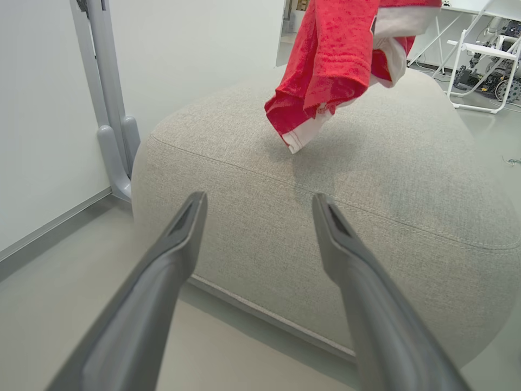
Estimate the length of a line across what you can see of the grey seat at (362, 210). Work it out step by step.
Real size ≈ 51.2 cm
Edges: (132, 187), (519, 227)
Size in pixels = √((519 - 132)² + (227 - 187)²) = 389 px
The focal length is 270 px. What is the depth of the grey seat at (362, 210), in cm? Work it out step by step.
Distance = focal length × real size / size in pixels = 270 × 51.2 / 389 = 35.5 cm
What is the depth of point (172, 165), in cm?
37.3
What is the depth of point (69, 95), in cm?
51.2
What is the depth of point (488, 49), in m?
2.04
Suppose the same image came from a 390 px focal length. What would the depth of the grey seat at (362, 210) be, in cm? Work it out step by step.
Distance = focal length × real size / size in pixels = 390 × 51.2 / 389 = 51.3 cm
